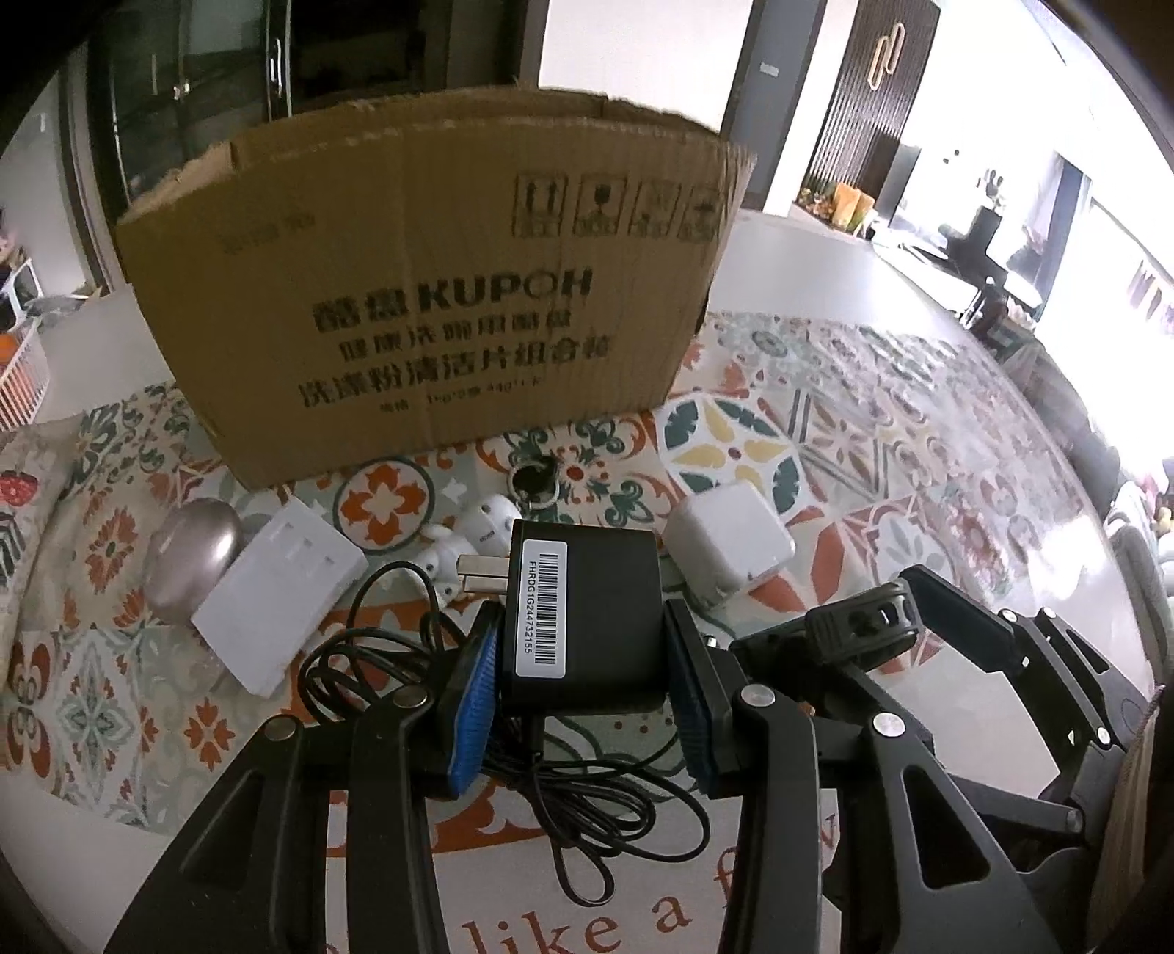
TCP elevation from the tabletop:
4.3 centimetres
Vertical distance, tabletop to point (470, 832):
0.0 centimetres
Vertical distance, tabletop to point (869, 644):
7.9 centimetres
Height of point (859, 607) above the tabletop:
7.9 centimetres
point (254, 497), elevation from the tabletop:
0.0 centimetres
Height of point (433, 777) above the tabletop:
8.9 centimetres
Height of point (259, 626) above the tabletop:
1.6 centimetres
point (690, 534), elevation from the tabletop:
2.5 centimetres
